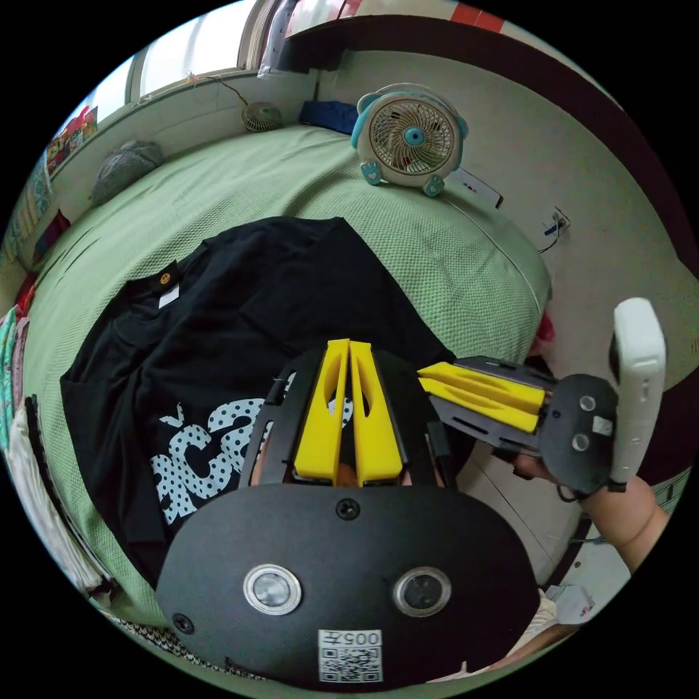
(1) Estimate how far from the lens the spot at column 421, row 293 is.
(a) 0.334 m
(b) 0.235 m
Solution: a
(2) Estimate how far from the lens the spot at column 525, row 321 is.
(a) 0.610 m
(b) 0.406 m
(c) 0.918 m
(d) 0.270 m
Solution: b
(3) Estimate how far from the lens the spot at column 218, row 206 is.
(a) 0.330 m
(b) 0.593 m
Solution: a
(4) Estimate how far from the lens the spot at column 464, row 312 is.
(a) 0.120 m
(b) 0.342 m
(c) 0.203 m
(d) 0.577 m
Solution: b
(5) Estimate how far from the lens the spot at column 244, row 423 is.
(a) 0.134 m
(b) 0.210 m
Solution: b
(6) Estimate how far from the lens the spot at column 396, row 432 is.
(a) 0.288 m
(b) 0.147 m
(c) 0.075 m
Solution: c
